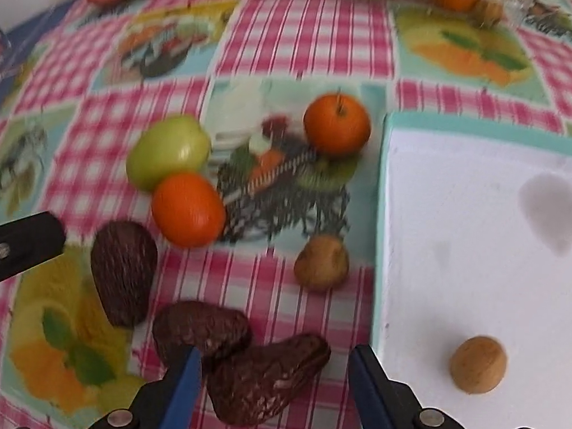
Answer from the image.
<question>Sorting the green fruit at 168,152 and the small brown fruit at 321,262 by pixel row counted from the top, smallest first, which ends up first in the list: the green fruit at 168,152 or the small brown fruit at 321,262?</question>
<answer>the green fruit</answer>
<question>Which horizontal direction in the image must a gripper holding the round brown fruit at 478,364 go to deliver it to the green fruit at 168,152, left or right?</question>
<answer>left</answer>
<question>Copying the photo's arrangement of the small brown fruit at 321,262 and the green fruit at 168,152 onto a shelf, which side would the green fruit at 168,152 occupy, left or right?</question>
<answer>left</answer>
